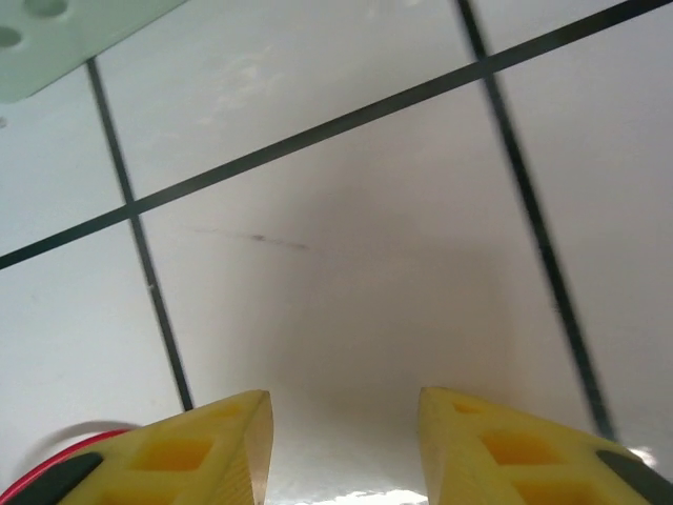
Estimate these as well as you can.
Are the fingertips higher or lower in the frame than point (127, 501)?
The fingertips are higher in the frame.

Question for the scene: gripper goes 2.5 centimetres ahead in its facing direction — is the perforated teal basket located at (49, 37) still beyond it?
yep

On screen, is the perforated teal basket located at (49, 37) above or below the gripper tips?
The perforated teal basket located at (49, 37) appears above the gripper tips in the photo.

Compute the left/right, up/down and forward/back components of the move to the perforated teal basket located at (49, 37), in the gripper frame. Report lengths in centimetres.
The gripper should go 7.4 centimetres left, 7.5 centimetres up and 4.8 centimetres forward.

